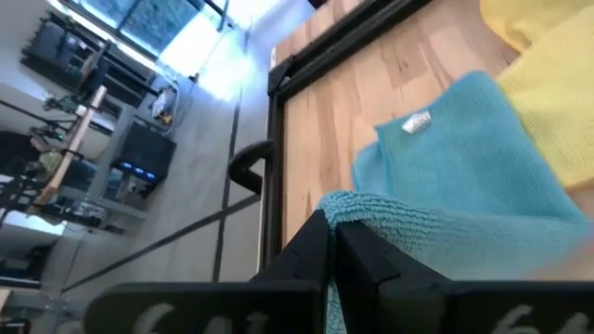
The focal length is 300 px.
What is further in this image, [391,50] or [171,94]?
[171,94]

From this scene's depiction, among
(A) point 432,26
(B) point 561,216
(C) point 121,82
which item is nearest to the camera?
(B) point 561,216

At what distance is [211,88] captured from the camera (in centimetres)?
337.1

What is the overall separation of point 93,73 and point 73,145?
42.14 inches

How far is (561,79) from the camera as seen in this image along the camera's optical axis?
9.06 inches

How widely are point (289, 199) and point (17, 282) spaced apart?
6.04 m

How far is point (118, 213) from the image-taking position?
3027mm

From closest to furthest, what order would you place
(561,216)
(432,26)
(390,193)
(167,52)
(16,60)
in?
(561,216), (390,193), (432,26), (16,60), (167,52)

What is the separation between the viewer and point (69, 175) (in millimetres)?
2720

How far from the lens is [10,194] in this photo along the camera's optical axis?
2745 mm

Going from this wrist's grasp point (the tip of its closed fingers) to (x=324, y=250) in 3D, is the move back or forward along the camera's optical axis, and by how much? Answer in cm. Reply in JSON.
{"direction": "back", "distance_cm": 3.8}

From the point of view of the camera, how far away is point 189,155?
9.716 feet

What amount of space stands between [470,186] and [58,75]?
13.784 ft

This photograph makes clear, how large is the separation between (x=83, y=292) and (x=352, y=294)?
428.6 cm

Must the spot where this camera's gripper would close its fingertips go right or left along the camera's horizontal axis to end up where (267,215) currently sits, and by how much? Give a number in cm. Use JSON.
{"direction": "left", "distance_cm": 5.2}

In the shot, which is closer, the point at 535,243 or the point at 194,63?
the point at 535,243

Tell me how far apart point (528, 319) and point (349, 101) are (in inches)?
15.33

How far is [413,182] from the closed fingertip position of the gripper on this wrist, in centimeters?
20.9

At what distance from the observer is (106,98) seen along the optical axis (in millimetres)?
3316

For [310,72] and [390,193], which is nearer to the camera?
[390,193]

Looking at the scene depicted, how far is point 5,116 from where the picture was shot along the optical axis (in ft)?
10.05

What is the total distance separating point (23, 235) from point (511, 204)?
20.843 feet

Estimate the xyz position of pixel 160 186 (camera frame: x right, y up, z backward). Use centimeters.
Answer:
(-146.6, -16.8, -314.4)

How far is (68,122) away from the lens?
3.17 meters

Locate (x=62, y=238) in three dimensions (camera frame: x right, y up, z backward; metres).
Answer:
(-4.173, -1.212, -5.232)

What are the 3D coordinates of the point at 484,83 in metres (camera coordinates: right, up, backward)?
(0.158, 0.074, -0.255)

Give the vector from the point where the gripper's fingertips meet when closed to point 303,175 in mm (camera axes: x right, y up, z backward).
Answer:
(-6, 11, -298)
